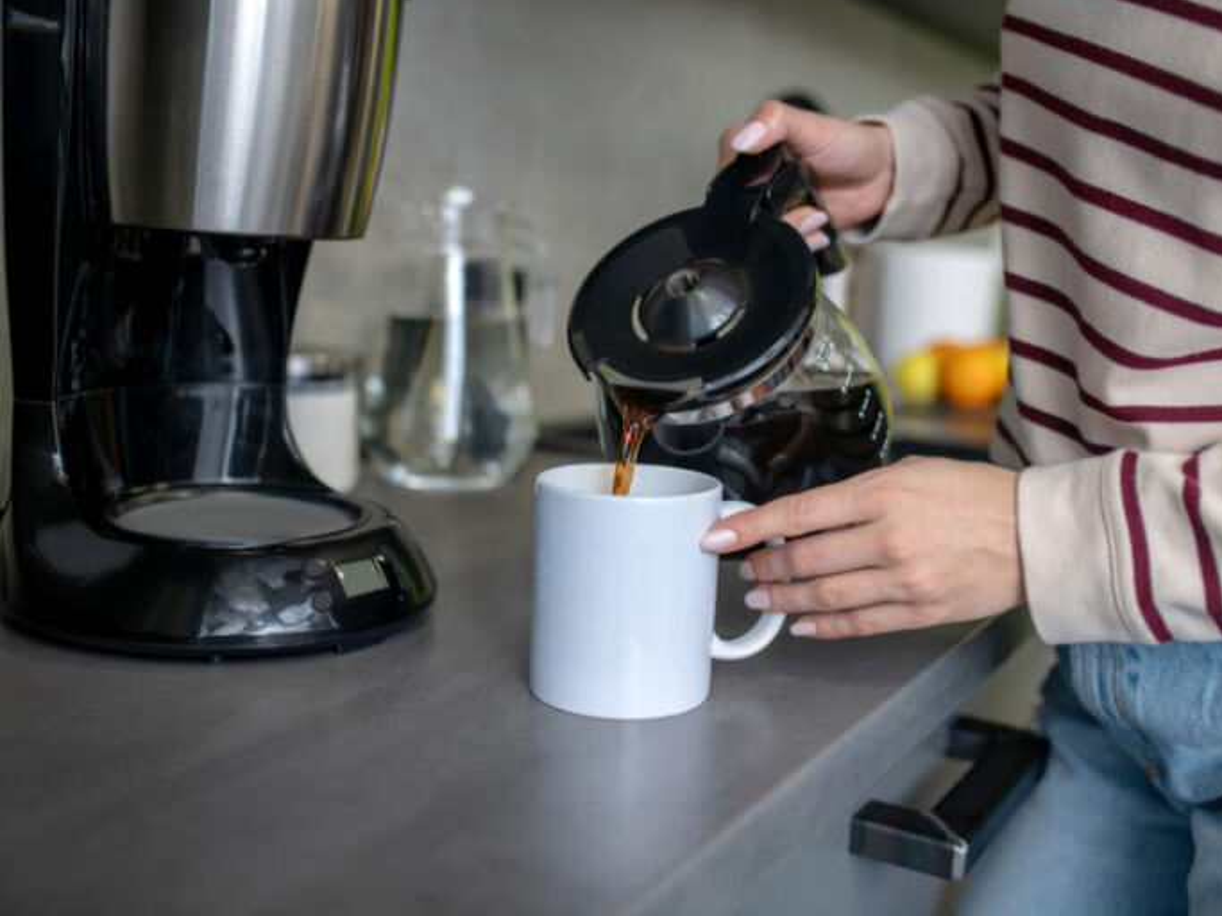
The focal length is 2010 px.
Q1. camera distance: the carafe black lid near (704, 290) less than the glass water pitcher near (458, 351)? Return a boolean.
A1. true

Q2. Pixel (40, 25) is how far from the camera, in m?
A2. 0.910 metres

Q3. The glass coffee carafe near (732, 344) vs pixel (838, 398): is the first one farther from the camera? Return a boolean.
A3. false

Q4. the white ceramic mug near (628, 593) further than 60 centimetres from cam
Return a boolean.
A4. true

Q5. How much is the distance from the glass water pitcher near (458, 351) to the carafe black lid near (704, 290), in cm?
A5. 51.8 centimetres

